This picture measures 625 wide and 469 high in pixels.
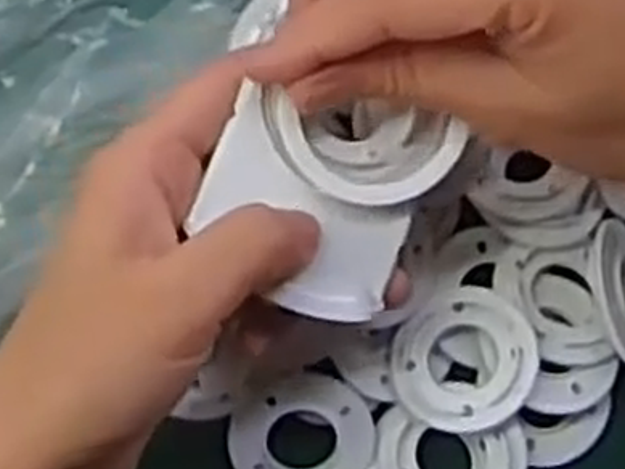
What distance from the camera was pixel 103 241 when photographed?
11.64 inches

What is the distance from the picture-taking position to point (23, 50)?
0.401 m

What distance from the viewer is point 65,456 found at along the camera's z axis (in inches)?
11.14

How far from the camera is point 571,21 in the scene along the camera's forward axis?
28.3 cm

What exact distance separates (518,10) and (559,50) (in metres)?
0.015

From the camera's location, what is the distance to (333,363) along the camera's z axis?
370mm

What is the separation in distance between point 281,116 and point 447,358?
4.09 inches

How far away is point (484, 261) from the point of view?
380mm

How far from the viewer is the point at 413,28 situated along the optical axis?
29.2 centimetres

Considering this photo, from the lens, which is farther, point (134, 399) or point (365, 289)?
point (365, 289)

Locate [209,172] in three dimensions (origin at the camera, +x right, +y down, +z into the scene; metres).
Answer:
(-0.027, -0.016, 0.321)

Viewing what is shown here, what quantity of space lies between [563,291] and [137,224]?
0.153 m

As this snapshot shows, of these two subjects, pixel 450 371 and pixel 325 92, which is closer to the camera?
pixel 325 92

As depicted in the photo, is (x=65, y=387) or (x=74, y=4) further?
(x=74, y=4)

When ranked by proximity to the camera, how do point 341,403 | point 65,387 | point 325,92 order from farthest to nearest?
1. point 341,403
2. point 325,92
3. point 65,387

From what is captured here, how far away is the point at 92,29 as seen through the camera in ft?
1.333

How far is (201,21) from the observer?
0.399 m

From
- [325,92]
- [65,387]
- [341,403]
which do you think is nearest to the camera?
[65,387]

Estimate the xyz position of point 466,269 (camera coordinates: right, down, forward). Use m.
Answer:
(0.048, 0.011, 0.381)

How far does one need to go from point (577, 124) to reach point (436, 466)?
124 mm

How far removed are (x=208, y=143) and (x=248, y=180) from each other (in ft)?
0.048

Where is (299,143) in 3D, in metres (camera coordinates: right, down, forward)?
(-0.004, -0.024, 0.321)

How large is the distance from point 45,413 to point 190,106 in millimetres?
90
